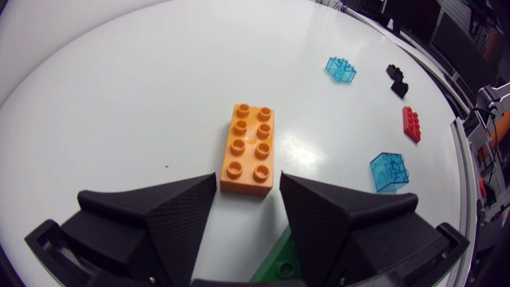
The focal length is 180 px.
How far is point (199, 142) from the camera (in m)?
0.136
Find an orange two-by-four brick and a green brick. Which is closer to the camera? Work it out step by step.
Orange two-by-four brick: pixel (249, 149), depth ≈ 11.5 cm
Green brick: pixel (277, 261), depth ≈ 7.9 cm
Compare the depths: 7.9 < 11.5
Closer to the camera: green brick
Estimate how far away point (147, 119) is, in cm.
14.2
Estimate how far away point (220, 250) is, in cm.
9.0
